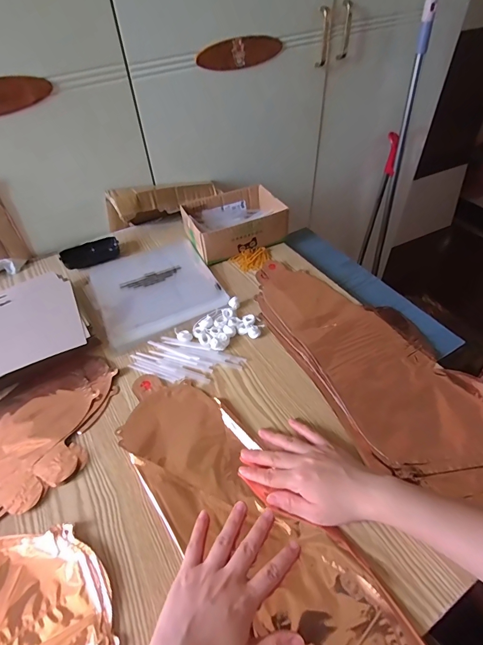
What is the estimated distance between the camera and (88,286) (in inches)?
25.73

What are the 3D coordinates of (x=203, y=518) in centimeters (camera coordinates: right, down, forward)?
(-4.1, 20.9, 38.1)

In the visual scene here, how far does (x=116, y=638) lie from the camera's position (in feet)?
1.05

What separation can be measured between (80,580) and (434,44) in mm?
1424

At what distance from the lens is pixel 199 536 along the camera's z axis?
1.201 ft

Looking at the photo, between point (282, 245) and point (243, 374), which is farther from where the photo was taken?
point (282, 245)

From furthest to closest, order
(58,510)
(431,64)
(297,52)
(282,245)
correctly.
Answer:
(431,64) > (297,52) > (282,245) > (58,510)

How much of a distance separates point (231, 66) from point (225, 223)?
314 millimetres

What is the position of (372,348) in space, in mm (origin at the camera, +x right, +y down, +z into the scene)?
(197, 39, 534)

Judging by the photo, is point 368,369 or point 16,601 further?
point 368,369

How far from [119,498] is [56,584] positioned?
9.1 centimetres

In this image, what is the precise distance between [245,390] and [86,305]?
32.8 cm

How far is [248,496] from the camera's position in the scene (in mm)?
401

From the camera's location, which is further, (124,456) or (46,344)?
(46,344)

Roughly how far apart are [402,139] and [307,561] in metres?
1.10

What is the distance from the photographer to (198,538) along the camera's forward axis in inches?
14.34

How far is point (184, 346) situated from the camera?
54.4cm

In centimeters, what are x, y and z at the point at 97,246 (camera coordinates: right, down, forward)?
(-29.2, -15.5, 72.1)

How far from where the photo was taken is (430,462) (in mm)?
417

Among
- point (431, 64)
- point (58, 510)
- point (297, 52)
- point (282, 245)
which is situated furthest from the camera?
point (431, 64)

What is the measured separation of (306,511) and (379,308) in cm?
36.9

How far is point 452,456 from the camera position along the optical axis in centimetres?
42.1

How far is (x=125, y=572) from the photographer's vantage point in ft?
1.17
